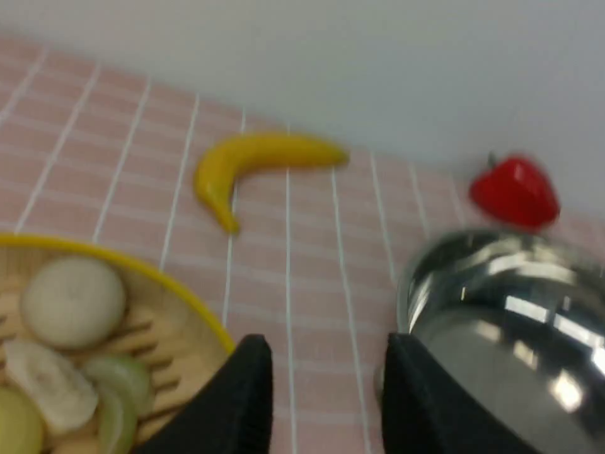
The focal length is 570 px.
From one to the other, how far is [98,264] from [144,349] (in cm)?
5.7

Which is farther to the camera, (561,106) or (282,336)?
(561,106)

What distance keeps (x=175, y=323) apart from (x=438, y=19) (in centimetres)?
33.9

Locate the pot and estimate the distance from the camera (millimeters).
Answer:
(543, 328), 439 millimeters

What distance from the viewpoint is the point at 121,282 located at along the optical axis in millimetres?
309

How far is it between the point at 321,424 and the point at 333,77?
1.066 ft

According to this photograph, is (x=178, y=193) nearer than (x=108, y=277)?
No

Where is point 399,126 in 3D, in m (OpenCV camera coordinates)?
(0.098, -0.102, 0.577)

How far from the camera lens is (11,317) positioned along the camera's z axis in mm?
305

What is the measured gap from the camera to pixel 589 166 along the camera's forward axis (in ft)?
1.958

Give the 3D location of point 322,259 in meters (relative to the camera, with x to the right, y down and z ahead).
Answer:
(0.016, 0.026, 0.446)

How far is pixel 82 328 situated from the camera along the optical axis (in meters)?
0.289

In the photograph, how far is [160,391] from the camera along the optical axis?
0.309m

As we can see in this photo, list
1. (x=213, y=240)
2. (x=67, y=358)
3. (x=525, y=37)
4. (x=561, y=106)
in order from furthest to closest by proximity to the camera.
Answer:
(x=561, y=106), (x=525, y=37), (x=213, y=240), (x=67, y=358)

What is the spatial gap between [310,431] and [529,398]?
0.547 feet

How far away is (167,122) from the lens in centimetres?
49.8

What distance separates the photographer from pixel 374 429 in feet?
1.183

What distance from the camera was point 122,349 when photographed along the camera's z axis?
0.316 metres
